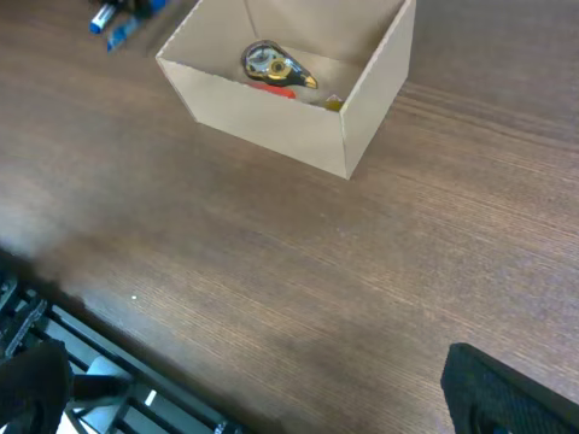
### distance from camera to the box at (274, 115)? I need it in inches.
13.3 in

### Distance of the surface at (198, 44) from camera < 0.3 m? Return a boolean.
false

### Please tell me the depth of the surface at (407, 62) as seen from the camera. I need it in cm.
38.9 cm

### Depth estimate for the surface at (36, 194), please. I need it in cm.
45.2 cm

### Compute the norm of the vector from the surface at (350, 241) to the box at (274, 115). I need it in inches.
5.1 in

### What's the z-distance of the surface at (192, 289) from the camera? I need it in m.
0.367 m

